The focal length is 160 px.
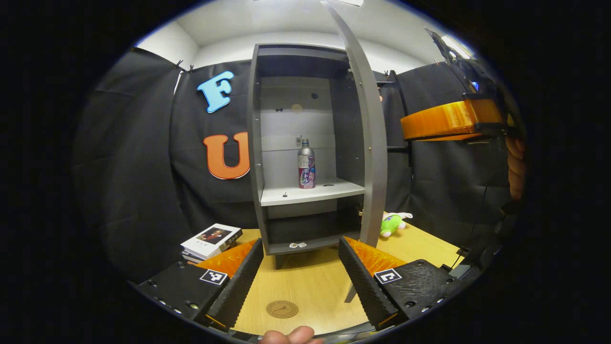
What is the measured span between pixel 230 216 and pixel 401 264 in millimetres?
890

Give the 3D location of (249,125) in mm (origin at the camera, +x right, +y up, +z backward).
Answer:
(-135, 139, -354)

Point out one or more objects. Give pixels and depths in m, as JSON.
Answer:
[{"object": "shelf", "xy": [305, 195], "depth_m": 0.460}]

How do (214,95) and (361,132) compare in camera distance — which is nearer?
(361,132)

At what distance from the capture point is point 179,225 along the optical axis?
65.8cm

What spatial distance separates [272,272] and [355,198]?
0.456m

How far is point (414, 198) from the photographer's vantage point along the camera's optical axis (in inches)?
35.22

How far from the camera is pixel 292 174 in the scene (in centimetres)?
67.3

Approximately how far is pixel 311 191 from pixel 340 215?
303 millimetres

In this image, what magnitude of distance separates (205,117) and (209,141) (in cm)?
17.8

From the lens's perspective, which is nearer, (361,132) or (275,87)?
(361,132)

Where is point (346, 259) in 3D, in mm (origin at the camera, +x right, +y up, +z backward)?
(39, -87, -115)

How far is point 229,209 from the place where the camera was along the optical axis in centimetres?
78.5

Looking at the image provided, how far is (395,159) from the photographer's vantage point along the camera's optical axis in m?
0.925

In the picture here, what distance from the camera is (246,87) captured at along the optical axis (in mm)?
769

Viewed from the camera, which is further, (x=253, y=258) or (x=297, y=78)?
(x=297, y=78)

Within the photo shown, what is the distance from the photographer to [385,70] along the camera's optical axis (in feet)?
2.721

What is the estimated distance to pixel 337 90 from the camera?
574 mm
